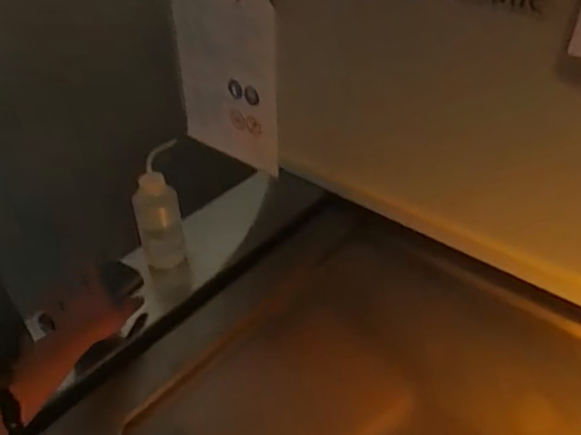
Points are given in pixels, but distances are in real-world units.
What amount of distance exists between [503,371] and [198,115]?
71.9 centimetres

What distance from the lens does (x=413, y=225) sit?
39.20 inches

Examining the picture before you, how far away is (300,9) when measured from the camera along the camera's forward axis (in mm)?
651

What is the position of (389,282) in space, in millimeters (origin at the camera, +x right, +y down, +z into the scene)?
(194, 126, 1016)

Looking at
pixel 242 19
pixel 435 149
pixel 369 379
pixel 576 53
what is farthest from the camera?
pixel 369 379

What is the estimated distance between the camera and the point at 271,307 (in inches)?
36.62

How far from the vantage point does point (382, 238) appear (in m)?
1.03

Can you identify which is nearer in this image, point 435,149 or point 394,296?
point 435,149

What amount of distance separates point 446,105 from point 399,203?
15.2 cm

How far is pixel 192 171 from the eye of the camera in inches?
43.63

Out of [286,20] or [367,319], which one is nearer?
[286,20]

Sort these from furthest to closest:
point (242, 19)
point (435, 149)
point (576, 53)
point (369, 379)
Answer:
point (369, 379)
point (242, 19)
point (435, 149)
point (576, 53)

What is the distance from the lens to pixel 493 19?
1.619 feet

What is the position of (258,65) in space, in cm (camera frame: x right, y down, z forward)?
(-4.6, -21.9, 74.9)

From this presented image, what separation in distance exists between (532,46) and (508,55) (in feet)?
0.09

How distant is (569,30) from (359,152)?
328 millimetres

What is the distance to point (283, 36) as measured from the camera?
69.6cm

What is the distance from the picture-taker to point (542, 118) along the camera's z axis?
1.668 feet

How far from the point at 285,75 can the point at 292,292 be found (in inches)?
16.21

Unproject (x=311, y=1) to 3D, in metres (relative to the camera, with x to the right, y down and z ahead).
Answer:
(0.026, -0.263, 0.630)

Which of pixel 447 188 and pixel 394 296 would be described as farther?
pixel 394 296

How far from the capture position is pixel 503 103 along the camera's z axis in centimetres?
53.2

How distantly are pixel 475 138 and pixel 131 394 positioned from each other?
581 mm
